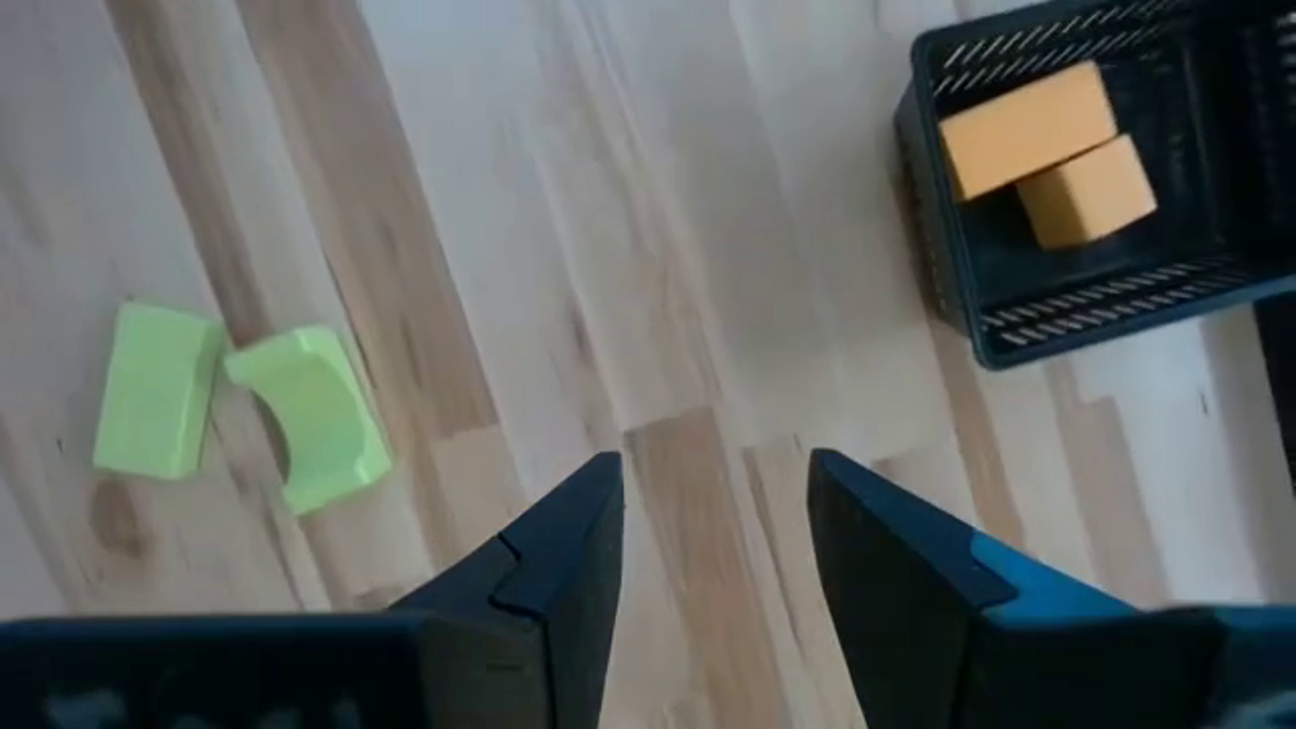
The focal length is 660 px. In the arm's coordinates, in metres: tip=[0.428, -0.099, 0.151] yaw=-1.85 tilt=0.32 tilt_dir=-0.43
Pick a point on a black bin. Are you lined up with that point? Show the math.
Black bin: pixel (1054, 327)
Going straight down, the gripper lands at: (670, 398)
Error right in the picture ≈ 0.137 m
Error up in the picture ≈ 0.028 m
Picture right, in the arm's axes = (cos(yaw), sin(yaw)) = (cos(-1.85), sin(-1.85)) = (-0.276, -0.961)
Picture up, in the arm's axes = (-sin(yaw), cos(yaw)) = (0.961, -0.276)
Move = error right × picture right + error up × picture up = 0.137 × (-0.276, -0.961) + 0.028 × (0.961, -0.276) = (-0.011, -0.139) m
Target = tip + move = (0.428, -0.099) + (-0.011, -0.139) = (0.417, -0.238) m
Distance to move = √((-0.011)² + (-0.139)²) = 0.139 m
Lined up (within 0.02 m)? 0.139 ≥ 0.02, so no
